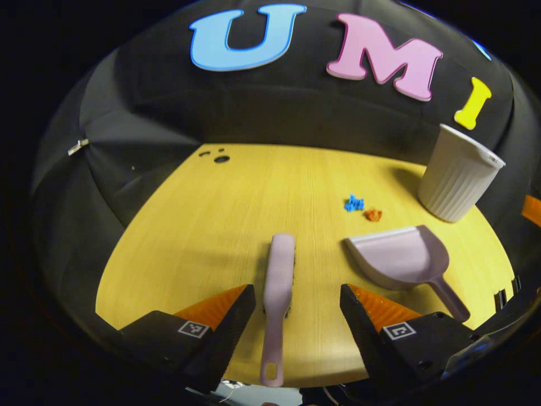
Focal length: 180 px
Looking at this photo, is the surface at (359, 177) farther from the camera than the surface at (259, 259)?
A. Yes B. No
A
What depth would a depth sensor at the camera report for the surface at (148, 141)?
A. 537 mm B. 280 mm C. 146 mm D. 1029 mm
A
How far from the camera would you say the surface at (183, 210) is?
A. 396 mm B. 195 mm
A
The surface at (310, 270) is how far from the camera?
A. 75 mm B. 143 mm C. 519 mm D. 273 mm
D
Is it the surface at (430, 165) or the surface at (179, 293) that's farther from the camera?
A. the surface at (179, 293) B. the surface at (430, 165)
B
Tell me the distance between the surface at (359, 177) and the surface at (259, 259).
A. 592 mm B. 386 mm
B
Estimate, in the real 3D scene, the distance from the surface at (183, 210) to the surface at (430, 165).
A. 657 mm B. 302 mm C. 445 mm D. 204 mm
A
